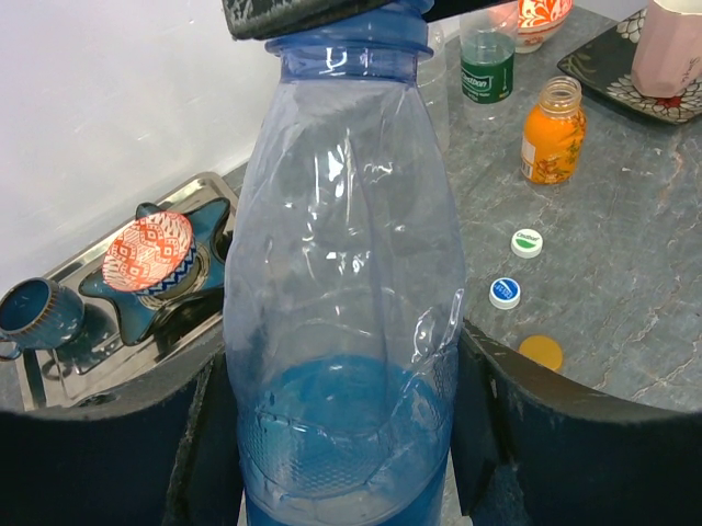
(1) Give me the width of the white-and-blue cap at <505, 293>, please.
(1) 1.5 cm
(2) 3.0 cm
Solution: 2
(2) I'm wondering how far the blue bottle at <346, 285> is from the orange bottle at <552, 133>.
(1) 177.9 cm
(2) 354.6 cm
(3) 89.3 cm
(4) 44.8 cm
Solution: 4
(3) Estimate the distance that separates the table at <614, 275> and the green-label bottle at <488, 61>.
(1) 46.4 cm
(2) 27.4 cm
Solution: 2
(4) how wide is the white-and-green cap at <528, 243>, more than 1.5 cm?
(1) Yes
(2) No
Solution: 1
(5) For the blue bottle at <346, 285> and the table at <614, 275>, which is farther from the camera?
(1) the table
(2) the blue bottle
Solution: 1
